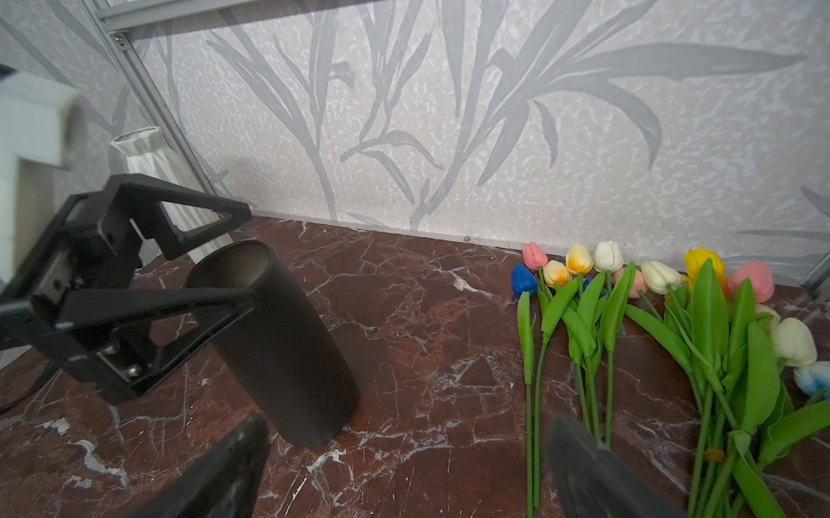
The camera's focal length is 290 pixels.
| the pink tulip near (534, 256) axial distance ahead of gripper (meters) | 0.34 |
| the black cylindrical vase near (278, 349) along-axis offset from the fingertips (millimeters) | 118 |
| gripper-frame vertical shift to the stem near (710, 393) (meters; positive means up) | -0.15 |
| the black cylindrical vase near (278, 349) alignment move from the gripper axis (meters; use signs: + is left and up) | +0.10, -0.08 |
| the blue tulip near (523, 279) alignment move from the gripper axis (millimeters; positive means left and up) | -176, -125 |
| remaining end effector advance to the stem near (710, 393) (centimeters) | 14 |
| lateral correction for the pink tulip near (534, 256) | right |
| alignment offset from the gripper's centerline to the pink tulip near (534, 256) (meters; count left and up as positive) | -0.21, -0.11 |
